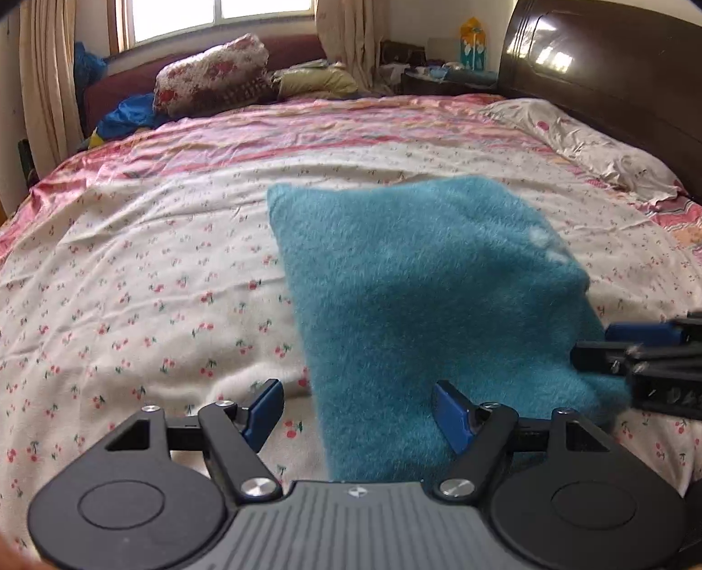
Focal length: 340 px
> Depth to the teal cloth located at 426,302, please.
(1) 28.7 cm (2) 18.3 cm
(2)
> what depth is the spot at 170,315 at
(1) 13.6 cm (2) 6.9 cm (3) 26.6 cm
(3)
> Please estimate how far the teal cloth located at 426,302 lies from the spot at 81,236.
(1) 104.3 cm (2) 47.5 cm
(2)
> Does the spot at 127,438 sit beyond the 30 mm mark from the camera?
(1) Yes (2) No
(1)
